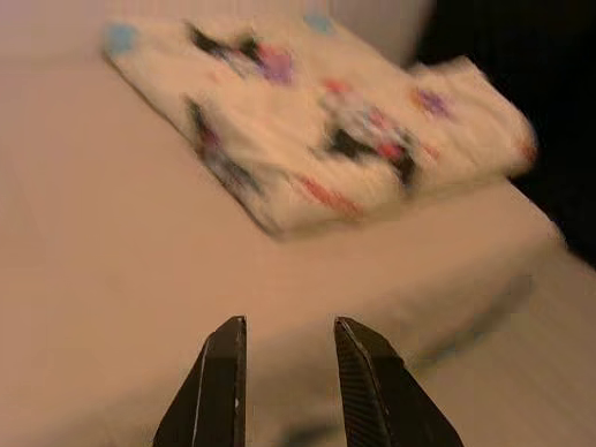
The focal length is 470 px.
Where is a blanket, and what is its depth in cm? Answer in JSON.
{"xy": [323, 128], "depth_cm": 81.7}
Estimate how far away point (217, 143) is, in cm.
77.6
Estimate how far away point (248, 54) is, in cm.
110.6
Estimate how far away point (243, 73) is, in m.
1.044
